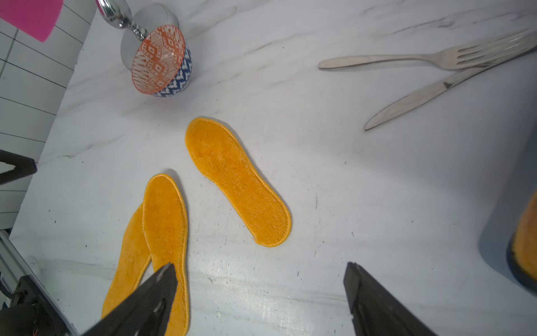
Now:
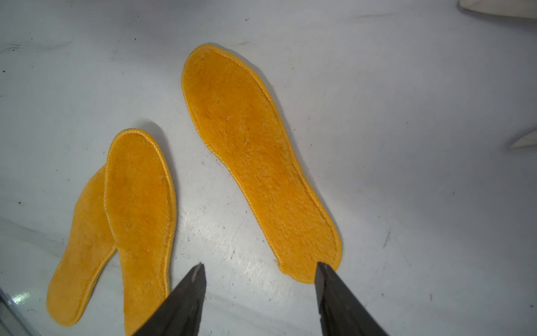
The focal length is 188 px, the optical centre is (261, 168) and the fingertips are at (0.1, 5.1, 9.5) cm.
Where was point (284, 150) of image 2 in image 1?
[245, 163]
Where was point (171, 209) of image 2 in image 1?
[184, 219]
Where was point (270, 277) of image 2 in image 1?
[251, 250]
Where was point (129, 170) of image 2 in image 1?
[157, 199]
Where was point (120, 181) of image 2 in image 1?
[152, 208]
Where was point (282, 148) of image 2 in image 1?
[243, 162]
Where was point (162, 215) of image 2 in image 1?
[178, 224]
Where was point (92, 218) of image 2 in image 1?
[134, 240]
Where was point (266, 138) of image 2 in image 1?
[234, 159]
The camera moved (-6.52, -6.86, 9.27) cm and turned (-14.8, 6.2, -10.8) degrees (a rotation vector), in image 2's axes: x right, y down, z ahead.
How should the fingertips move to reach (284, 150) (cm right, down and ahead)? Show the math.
In image 1: (245, 163)
Lens distortion: small
Without the rotation = (245, 163) rotated by (14.8, -6.2, 10.8) degrees = (229, 108)
Parallax in x = 229 - 284 = -55 px
Pixels from centre = 229 - 261 = -32 px
Depth = (focal length × move right - pixels from centre × move ahead) / parallax = (188 × (-6.52) - (-32) × 9.27) / (-55) = (-1225.76 - (-296.64)) / (-55) = -929.12 / (-55) = 16.9 cm
Right of the camera = (x - centre x) × depth / focal length = (284 - 261) × 16.9 / 188 = 2.1 cm
Down from the camera = (y - centre y) × depth / focal length = (150 - 168) × 16.9 / 188 = -1.6 cm
From the fingertips = (right, down, depth) - fingertips = (2.1, -1.6, 16.9) - (0.1, 5.1, 9.5) = (2.0, -6.7, 7.4) cm
Between the fingers? no
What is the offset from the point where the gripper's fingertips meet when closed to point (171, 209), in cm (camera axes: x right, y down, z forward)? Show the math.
In image 1: (184, 219)
Lens distortion: small
Without the rotation = (184, 219) rotated by (14.8, -6.2, 10.8) degrees = (158, 153)
Parallax in y = 153 - 209 = -56 px
Pixels from centre = 153 - 168 = -15 px
Depth = (focal length × move down - pixels from centre × move ahead) / parallax = (188 × (-6.86) - (-15) × 9.27) / (-56) = (-1289.68 - (-139.05)) / (-56) = -1150.63 / (-56) = 20.5 cm
Right of the camera ≈ -9.8 cm
Down from the camera ≈ 4.2 cm
From the fingertips = (right, down, depth) - fingertips = (-9.8, 4.2, 20.5) - (0.1, 5.1, 9.5) = (-9.9, -0.9, 11.0) cm
Between the fingers? no
